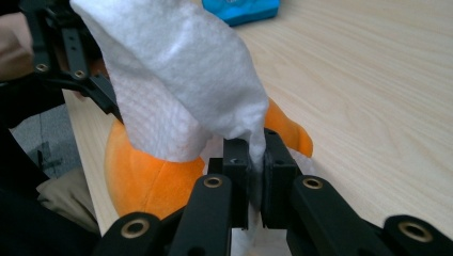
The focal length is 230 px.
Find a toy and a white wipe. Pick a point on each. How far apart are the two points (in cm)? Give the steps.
Toy: pixel (144, 176), depth ≈ 11.8 cm
White wipe: pixel (182, 91), depth ≈ 8.1 cm
Offset across the image ≈ 4.6 cm
Depth offset = 11.8 - 8.1 = 3.7 cm
Straight-line distance = sqrt(offset across the image^2 + depth offset^2) = sqrt(4.6^2 + 3.7^2) = 5.9 cm
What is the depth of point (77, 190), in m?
0.335
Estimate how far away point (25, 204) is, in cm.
29.3
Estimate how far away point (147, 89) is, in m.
0.093
